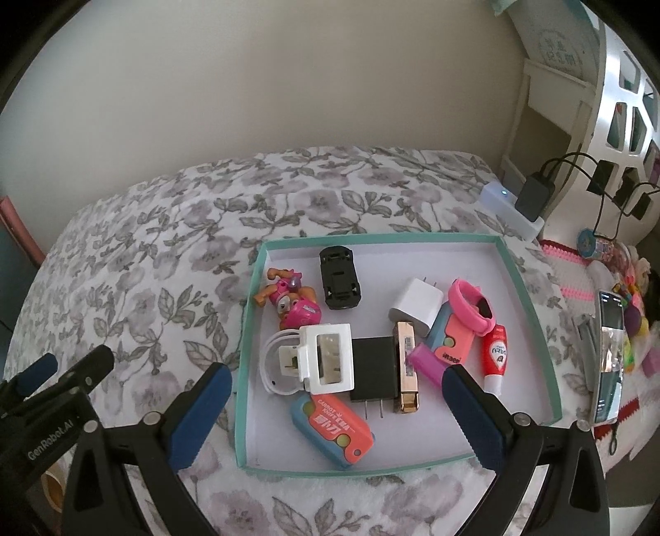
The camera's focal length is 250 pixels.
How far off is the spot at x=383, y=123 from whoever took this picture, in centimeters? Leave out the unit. 45.7
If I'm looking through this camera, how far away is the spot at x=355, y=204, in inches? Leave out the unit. 13.9
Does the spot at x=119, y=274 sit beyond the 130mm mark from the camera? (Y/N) Y
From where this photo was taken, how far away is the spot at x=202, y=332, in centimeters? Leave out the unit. 25.5
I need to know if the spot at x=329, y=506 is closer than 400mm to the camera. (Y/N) Y
